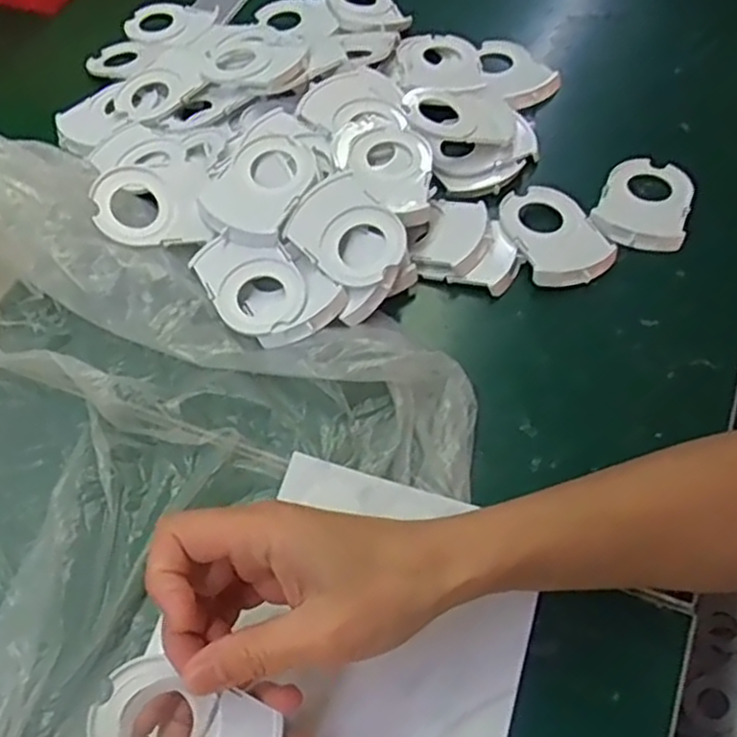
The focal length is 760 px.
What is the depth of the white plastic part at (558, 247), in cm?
48.5
